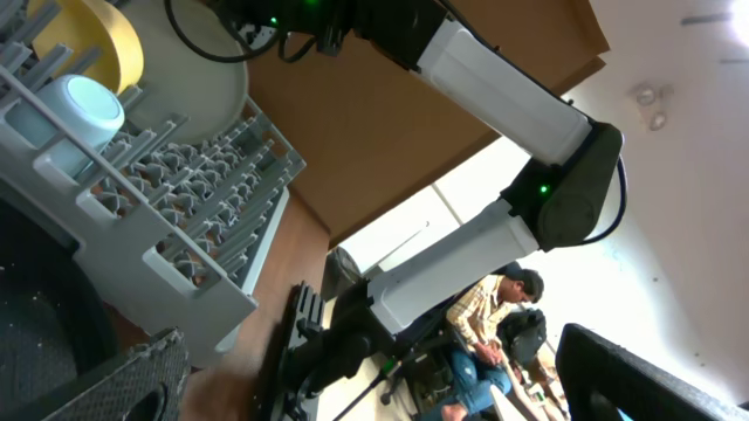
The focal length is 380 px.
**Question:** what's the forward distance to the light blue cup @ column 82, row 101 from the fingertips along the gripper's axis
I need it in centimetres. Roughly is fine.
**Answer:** About 26cm along the axis.

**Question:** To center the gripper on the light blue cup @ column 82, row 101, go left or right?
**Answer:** The light blue cup @ column 82, row 101? left.

